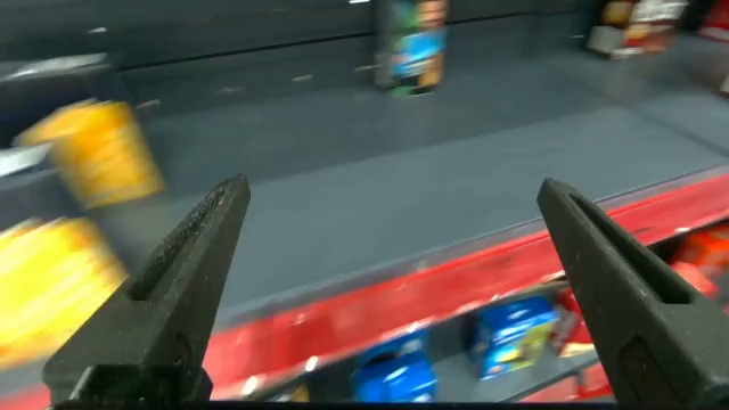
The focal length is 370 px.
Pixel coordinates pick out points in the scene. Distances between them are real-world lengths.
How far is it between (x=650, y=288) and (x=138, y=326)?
0.352 feet

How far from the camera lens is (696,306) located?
0.249 ft

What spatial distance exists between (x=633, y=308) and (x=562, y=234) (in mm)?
34

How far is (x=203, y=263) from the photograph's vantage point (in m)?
0.090

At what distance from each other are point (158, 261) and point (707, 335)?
114mm

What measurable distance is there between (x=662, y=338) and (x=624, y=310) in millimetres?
11

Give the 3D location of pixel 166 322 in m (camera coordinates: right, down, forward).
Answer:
(-0.039, 0.022, 0.072)

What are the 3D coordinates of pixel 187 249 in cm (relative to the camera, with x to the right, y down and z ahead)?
(-4.3, 1.0, 9.0)

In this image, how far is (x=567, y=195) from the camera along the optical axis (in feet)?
0.368

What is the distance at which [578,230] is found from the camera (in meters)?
0.102

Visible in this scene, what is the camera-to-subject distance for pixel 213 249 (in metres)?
0.096

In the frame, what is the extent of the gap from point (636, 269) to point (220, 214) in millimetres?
106

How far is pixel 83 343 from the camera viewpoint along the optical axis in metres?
0.067

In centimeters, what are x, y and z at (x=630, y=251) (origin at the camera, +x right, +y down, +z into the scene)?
(6.5, 1.0, 9.0)

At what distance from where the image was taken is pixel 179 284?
8.1cm

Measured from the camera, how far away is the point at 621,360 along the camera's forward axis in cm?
8.3

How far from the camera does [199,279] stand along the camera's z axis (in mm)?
88
